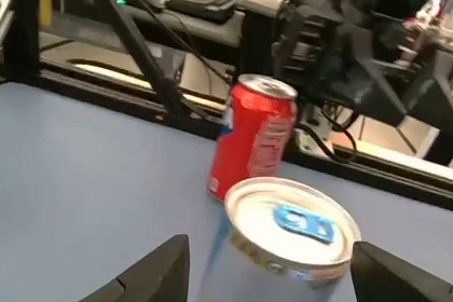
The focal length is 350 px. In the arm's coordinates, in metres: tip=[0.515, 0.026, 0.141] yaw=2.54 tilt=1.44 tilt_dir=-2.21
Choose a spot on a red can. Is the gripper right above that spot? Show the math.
Red can: at (260, 111)
Spot straight below the gripper: (268, 279)
Error right in the image ≈ 0.006 m (measured parallel to the ground, though from here the point appears left of the landing spot)
Error up in the image ≈ 0.213 m
Image right, in the arm's axes = (cos(yaw), sin(yaw)) = (cos(2.54), sin(2.54)) = (-0.824, 0.566)
Image up, in the arm's axes = (-sin(yaw), cos(yaw)) = (-0.566, -0.824)
Move = error right × image right + error up × image up = 0.006 × (-0.824, 0.566) + 0.213 × (-0.566, -0.824) = (-0.126, -0.172) m
New position = tip + move = (0.515, 0.026) + (-0.126, -0.172) = (0.389, -0.146) m
Length of the move = √((-0.126)² + (-0.172)²) = 0.213 m
Lined up (within 0.02 m)? 0.213 ≥ 0.02, so no
